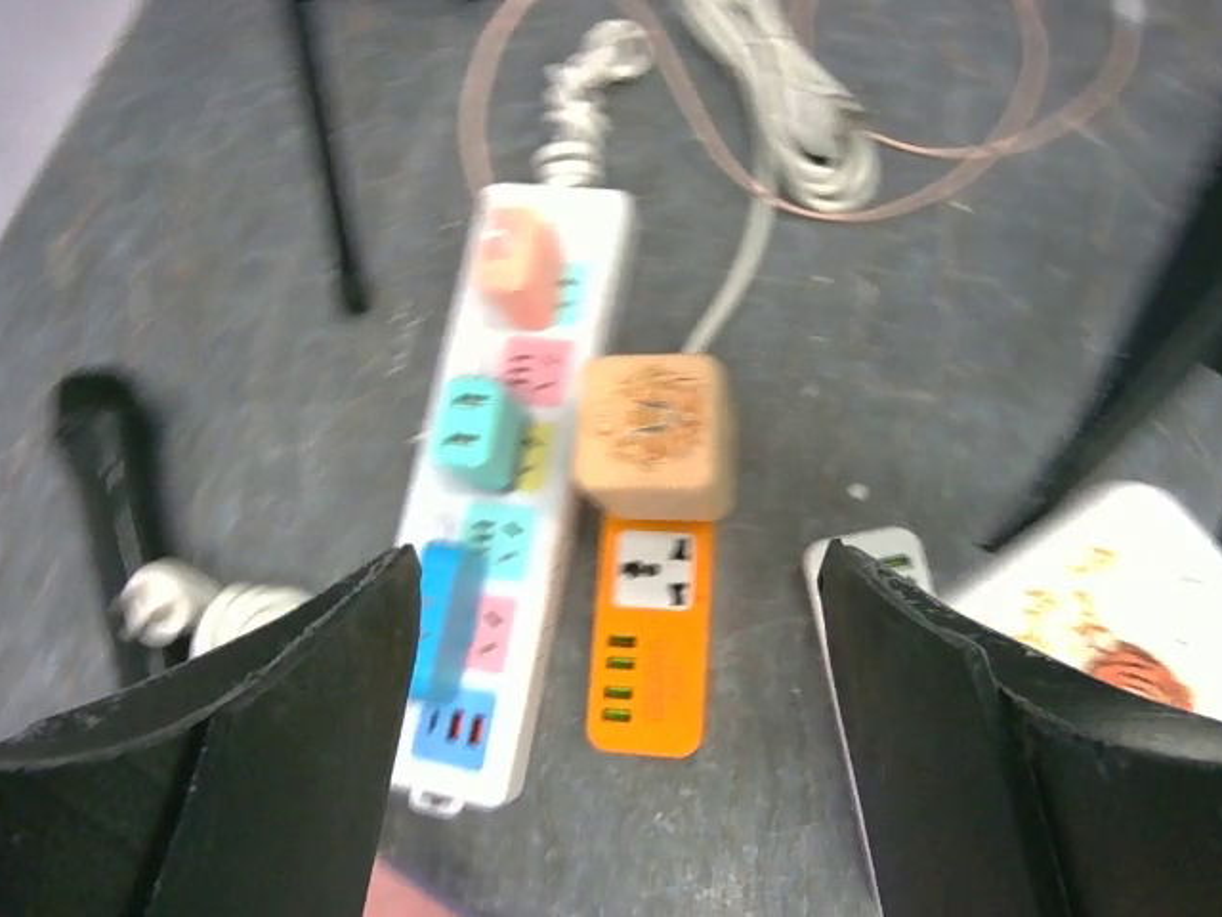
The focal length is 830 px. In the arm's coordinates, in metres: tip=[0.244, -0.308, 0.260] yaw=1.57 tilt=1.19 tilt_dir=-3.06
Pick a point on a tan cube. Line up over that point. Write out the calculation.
Tan cube: pixel (655, 436)
Going straight down, the gripper lands at: (740, 657)
Offset right in the picture ~ -0.021 m
Offset up in the picture ~ 0.077 m
Picture right, in the arm's axes = (cos(yaw), sin(yaw)) = (cos(1.57), sin(1.57)) = (0.001, 1.000)
Picture up, in the arm's axes = (-sin(yaw), cos(yaw)) = (-1.000, 0.001)
Move = offset right * picture right + offset up * picture up = -0.021 * (0.001, 1.000) + 0.077 * (-1.000, 0.001) = (-0.077, -0.021) m
New position = tip + move = (0.244, -0.308) + (-0.077, -0.021) = (0.167, -0.329) m
Distance to move = sqrt((-0.077)**2 + (-0.021)**2) = 0.080 m
Lined up before the move (within 0.02 m)? 0.080 >= 0.02, so no
